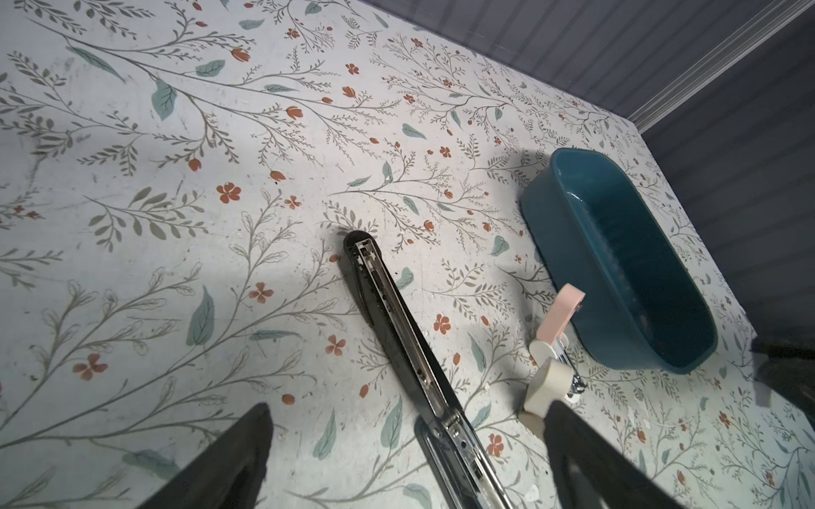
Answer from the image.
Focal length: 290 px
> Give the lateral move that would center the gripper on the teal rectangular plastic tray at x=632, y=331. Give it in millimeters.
Right 206 mm
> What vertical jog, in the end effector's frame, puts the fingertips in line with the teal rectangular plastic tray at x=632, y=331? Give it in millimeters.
Down 87 mm
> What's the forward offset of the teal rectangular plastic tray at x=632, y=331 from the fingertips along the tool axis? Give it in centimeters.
13.9 cm
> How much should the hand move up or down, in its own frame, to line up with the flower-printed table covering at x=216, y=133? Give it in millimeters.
Up 66 mm
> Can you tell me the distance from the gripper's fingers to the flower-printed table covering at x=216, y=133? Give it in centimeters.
25.4 cm
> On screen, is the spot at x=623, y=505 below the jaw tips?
Yes
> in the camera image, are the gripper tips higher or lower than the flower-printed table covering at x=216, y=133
Lower
